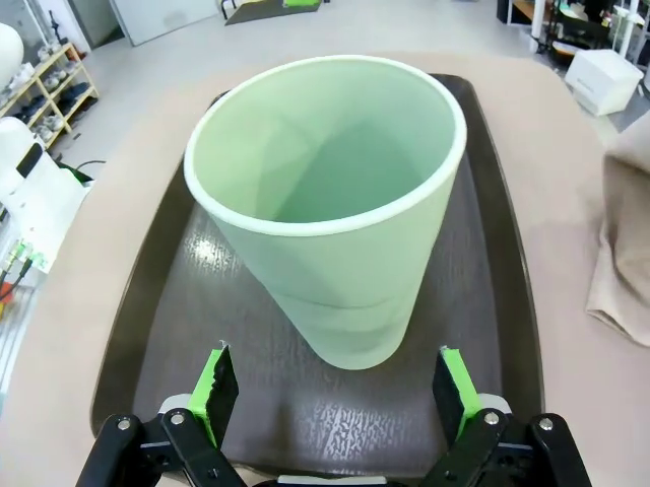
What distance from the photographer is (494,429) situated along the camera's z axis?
86mm

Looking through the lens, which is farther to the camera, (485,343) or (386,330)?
(485,343)

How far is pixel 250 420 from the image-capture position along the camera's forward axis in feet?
0.687

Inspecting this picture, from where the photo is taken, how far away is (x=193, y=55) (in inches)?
101.07

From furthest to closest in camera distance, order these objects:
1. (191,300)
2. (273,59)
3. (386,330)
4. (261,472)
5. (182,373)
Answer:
1. (273,59)
2. (191,300)
3. (182,373)
4. (261,472)
5. (386,330)

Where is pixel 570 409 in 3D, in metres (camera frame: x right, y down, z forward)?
(0.152, 0.100, 0.183)

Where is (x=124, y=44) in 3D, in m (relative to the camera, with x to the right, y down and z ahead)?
(-2.359, -2.391, 3.293)

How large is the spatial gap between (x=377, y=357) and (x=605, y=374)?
0.528ft

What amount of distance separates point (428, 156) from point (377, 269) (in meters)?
0.044

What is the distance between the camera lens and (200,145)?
11.1 centimetres

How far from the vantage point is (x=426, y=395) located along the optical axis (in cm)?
20.2

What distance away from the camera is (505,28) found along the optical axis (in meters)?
2.254

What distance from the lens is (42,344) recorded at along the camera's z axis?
0.268 m

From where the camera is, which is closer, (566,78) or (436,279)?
(436,279)

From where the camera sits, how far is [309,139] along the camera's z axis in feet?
0.437

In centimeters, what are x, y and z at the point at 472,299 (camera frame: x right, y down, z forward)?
(9.4, 3.1, 22.9)

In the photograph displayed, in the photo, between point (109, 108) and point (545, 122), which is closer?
point (545, 122)

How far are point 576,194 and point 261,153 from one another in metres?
0.284

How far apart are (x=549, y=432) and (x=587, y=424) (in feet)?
0.499

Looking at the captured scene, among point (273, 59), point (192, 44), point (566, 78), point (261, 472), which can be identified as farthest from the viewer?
point (192, 44)

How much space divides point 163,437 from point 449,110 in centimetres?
12.2

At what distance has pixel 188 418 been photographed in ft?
0.293

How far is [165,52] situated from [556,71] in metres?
3.148
